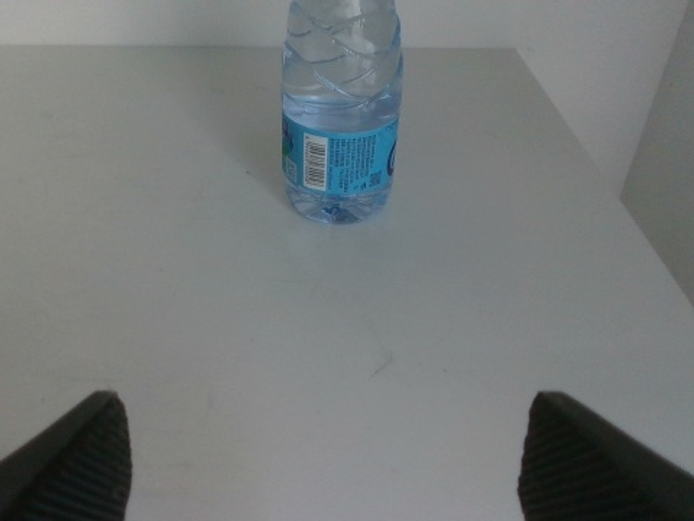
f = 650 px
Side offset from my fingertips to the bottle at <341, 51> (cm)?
Best guess: 1.5 centimeters right.
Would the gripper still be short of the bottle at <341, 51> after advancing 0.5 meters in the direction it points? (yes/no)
no
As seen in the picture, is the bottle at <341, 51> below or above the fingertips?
In the picture, the bottle at <341, 51> is above the fingertips.
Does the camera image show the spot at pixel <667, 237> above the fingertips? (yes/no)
Yes.
